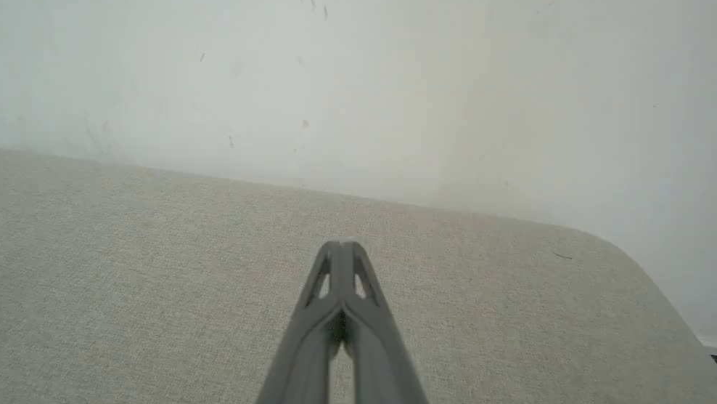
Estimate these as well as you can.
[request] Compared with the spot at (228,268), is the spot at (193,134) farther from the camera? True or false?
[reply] true
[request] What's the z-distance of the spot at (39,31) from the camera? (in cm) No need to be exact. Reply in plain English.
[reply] The camera is 49 cm from the spot at (39,31).
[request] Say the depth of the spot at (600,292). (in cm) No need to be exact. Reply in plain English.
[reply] Looks like 34 cm.
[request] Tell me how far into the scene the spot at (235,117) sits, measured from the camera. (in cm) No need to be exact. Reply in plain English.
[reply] Roughly 53 cm.
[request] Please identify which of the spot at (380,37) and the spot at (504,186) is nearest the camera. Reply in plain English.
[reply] It's the spot at (380,37).
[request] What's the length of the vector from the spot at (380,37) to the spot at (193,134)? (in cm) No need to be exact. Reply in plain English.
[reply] ~33 cm
